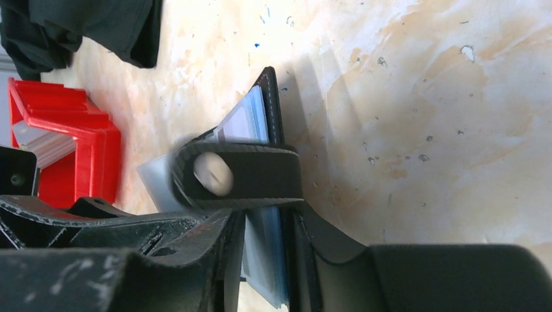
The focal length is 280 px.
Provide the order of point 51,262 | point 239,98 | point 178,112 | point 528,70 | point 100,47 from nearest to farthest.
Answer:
point 51,262 < point 528,70 < point 239,98 < point 178,112 < point 100,47

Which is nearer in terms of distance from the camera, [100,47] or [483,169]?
[483,169]

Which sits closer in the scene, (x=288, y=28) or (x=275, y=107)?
(x=275, y=107)

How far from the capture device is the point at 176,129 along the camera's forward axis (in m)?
0.234

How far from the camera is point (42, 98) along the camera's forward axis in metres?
0.321

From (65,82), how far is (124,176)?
0.278 m

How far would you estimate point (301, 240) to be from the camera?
0.087 metres

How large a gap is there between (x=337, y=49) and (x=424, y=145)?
58 mm

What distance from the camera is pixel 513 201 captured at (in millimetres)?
92

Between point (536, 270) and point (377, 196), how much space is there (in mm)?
92

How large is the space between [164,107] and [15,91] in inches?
8.60

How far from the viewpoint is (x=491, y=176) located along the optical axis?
9.5cm

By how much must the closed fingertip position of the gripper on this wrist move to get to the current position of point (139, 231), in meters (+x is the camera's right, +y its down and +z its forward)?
(-0.070, 0.019, 0.002)

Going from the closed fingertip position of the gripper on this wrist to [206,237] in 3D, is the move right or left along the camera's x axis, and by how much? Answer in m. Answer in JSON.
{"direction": "left", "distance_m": 0.017}

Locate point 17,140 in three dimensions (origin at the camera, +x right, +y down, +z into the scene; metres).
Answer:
(-0.313, -0.021, 0.336)

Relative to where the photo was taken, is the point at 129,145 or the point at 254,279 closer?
the point at 254,279

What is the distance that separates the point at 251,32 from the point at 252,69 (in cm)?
2.1

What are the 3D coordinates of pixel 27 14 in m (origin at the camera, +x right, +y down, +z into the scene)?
(-0.332, -0.192, 0.373)

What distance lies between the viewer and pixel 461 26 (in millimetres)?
97

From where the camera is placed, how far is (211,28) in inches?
7.52

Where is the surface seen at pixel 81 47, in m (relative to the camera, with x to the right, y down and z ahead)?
(-0.274, -0.156, 0.391)

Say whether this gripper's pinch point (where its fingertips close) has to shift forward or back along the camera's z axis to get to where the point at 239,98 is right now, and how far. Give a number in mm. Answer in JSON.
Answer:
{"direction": "forward", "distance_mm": 29}

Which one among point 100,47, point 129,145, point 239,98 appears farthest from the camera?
point 100,47

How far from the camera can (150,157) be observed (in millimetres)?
271

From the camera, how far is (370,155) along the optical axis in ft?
0.405

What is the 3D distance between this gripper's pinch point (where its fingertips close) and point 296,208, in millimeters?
35

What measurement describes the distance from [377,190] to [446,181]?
0.088 feet
